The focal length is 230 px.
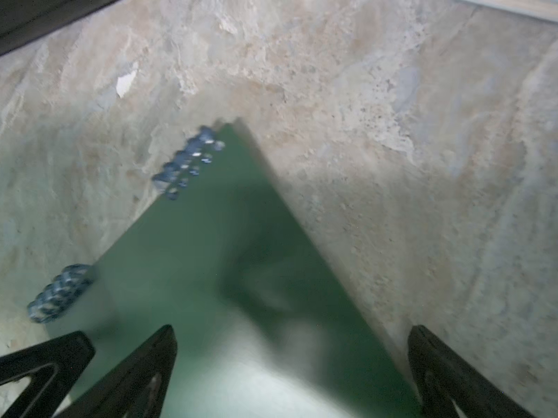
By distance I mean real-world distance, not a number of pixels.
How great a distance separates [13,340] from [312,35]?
287 millimetres

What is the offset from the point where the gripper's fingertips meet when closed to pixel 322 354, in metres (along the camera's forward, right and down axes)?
(0.011, 0.015, 0.012)

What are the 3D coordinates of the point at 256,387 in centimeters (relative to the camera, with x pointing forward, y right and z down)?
(11.7, -1.1, 8.1)

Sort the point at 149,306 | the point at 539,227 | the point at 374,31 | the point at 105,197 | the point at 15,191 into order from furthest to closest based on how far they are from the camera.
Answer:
the point at 15,191 > the point at 105,197 > the point at 149,306 > the point at 374,31 > the point at 539,227

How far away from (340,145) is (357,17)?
2.35 inches

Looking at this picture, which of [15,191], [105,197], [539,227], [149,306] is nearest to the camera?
[539,227]

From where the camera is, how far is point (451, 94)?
0.314 ft

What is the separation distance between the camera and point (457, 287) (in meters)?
0.091

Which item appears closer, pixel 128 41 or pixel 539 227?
pixel 539 227

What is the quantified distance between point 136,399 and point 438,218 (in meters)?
0.124

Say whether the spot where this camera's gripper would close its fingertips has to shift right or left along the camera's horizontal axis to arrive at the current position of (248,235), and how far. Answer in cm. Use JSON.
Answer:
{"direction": "left", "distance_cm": 2.0}

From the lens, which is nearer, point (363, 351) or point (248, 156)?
point (363, 351)

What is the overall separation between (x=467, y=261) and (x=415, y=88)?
7.1cm

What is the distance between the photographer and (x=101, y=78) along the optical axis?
17.8cm

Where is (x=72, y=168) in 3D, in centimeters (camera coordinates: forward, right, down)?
(18.1, -15.3, -2.8)

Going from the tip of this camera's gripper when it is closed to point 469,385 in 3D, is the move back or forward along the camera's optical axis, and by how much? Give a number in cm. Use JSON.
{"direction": "back", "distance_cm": 3.1}

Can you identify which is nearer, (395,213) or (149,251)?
(395,213)

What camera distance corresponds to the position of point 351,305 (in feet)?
0.341

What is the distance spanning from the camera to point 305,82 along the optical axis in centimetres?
11.9

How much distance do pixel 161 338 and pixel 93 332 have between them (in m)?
0.108

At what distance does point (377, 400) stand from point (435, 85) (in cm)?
12.7

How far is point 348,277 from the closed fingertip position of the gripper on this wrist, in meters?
0.036

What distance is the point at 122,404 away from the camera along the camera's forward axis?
70mm

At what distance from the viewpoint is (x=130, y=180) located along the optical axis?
0.520 feet

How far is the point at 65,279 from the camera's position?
163 millimetres

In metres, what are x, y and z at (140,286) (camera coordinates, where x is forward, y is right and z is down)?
(0.148, -0.085, 0.044)

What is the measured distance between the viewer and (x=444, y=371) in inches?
2.89
